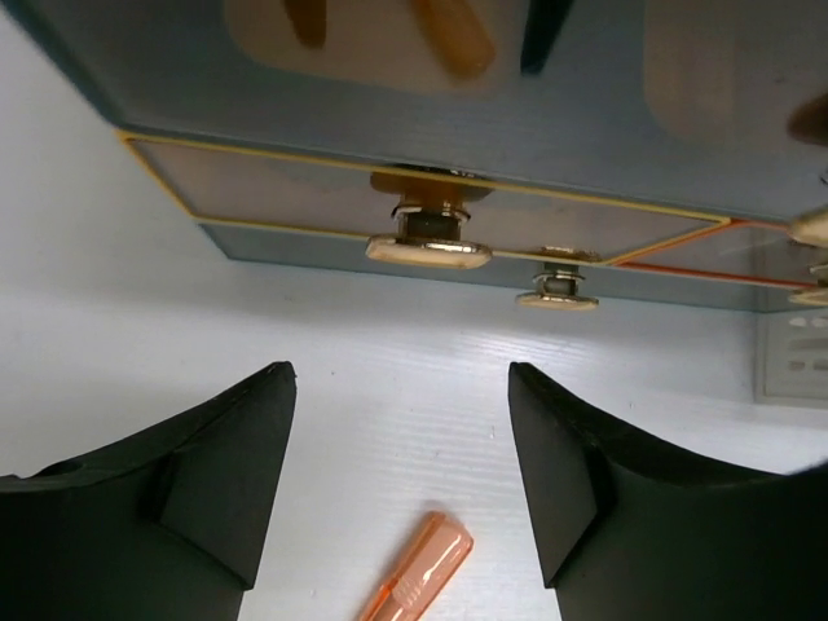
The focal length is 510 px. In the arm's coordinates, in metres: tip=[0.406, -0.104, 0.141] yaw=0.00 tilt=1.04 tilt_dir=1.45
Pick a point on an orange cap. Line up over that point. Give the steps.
Orange cap: at (437, 550)
Going straight down, the gripper lands at: (358, 380)
Offset right in the picture ≈ 0.041 m
Offset up in the picture ≈ -0.087 m
Picture right, in the arm's axes = (cos(yaw), sin(yaw)) = (cos(0.00), sin(0.00)) = (1.000, 0.000)
Picture up, in the arm's axes = (-sin(yaw), cos(yaw)) = (0.000, 1.000)
Move = offset right × picture right + offset up × picture up = 0.041 × (1.000, 0.000) + (-0.087) × (0.000, 1.000) = (0.041, -0.087) m
New position = tip + move = (0.406, -0.104) + (0.041, -0.087) = (0.447, -0.191) m
Length of the move = √(0.041² + (-0.087)²) = 0.096 m
Already lined up (within 0.02 m)? 0.096 ≥ 0.02, so no
